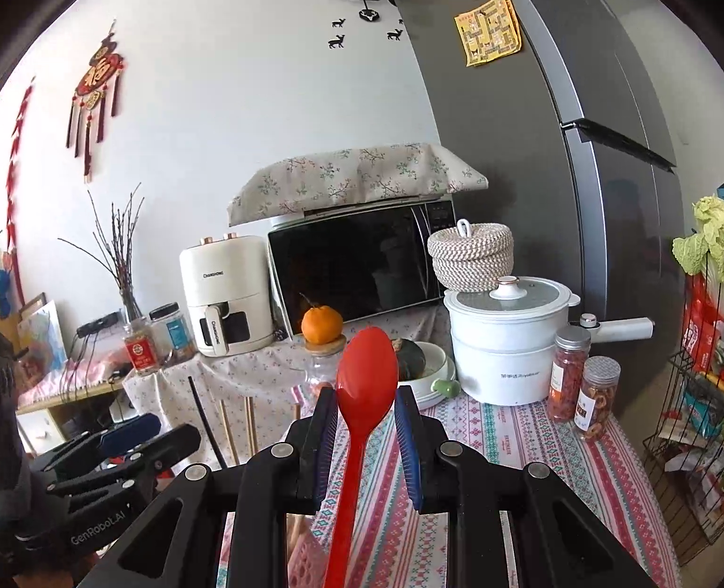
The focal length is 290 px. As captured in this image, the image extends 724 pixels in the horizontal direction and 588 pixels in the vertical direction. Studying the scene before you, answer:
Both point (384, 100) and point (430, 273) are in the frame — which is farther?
point (384, 100)

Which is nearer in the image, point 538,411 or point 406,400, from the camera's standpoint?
point 406,400

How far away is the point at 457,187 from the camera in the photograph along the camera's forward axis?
2.034 feet

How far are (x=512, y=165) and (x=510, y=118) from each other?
0.13m

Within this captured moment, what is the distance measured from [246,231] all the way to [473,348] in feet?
2.11

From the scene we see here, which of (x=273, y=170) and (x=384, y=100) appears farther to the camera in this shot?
(x=384, y=100)

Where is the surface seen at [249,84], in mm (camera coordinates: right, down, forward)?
(-403, -766, 785)

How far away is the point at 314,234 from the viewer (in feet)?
1.99

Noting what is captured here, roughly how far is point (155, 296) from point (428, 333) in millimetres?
889

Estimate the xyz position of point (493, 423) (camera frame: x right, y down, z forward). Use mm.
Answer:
(210, 203, 394)

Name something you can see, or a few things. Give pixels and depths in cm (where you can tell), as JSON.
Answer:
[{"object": "chopstick tops", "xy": [229, 428]}, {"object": "red plastic spoon", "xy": [367, 367], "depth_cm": 12.3}]

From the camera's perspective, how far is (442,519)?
0.25m

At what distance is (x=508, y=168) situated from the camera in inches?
25.38

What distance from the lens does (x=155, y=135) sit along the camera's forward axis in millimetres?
731

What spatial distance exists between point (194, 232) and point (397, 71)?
932 millimetres

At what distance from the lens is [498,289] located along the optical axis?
46.3 cm

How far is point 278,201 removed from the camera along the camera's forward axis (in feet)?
1.79

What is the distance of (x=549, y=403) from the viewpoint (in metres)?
0.36
